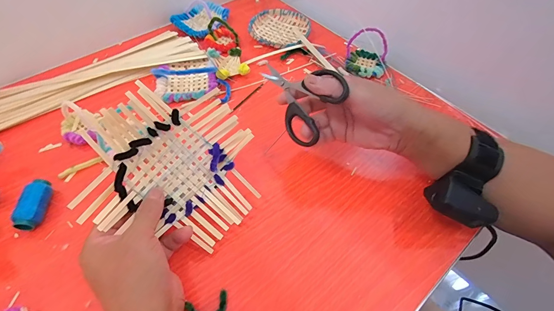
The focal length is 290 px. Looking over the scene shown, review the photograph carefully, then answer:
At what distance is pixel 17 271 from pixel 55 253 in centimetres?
3.7

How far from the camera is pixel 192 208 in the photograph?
12.15 inches

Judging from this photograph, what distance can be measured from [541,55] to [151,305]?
0.538 m

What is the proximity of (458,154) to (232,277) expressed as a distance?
26.2cm

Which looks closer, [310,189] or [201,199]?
[201,199]

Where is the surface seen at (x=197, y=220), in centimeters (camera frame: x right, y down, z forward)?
(-8.3, 6.8, 30.8)

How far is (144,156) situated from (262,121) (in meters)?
0.178

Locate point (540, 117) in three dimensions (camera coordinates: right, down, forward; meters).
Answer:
(0.437, -0.063, 0.489)

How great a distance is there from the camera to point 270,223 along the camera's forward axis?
1.090ft

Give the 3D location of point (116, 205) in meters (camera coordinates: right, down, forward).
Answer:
(-0.147, 0.045, 0.269)

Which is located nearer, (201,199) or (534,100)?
(201,199)

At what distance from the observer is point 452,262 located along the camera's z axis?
312 mm

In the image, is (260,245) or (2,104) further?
(2,104)

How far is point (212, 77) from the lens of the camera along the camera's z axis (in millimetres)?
454

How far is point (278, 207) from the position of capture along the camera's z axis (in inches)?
13.54

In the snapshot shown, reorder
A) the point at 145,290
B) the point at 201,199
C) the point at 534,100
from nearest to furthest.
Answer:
the point at 145,290 < the point at 201,199 < the point at 534,100

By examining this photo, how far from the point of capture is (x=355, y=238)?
32.8 cm

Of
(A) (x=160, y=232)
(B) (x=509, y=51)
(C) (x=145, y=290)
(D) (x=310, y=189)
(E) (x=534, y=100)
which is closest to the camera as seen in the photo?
(C) (x=145, y=290)

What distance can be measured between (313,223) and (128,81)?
350mm

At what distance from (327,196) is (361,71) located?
237 millimetres

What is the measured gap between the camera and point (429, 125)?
29.7 centimetres

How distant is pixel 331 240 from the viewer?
0.325 meters

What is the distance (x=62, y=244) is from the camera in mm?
314
